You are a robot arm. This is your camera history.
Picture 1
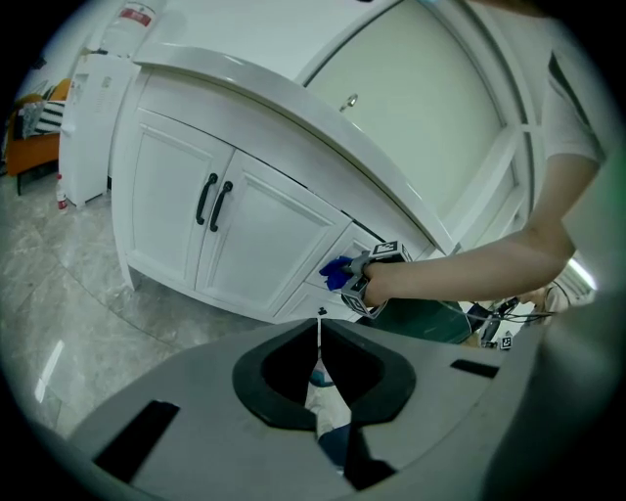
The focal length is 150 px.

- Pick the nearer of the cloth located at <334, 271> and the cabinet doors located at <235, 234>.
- the cabinet doors
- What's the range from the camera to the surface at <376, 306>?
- 261 millimetres
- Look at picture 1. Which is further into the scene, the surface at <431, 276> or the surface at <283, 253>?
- the surface at <283, 253>
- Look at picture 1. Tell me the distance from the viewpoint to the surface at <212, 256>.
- 343 millimetres
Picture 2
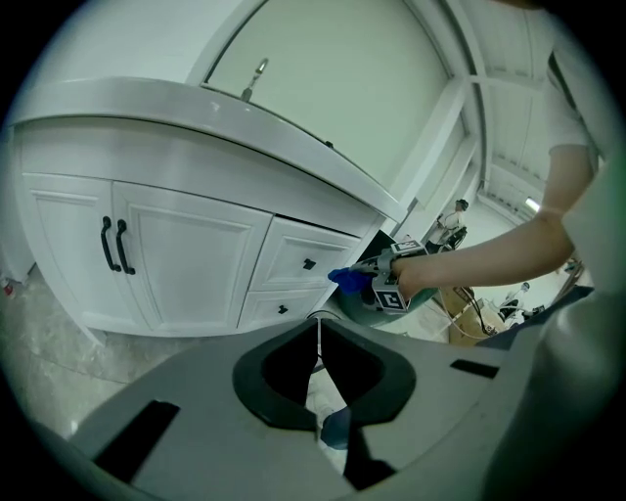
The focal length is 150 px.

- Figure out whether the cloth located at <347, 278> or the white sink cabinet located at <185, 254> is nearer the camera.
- the white sink cabinet
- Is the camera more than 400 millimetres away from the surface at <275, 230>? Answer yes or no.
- no
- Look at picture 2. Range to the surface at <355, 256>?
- 518 millimetres
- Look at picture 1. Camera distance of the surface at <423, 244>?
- 406 millimetres
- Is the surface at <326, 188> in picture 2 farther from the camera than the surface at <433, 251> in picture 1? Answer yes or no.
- no
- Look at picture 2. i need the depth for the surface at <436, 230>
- 1902 millimetres
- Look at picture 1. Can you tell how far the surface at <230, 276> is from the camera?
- 386 millimetres
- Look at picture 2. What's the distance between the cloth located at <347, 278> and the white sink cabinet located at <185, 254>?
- 380 millimetres
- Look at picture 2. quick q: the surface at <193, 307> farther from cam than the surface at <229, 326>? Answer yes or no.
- no
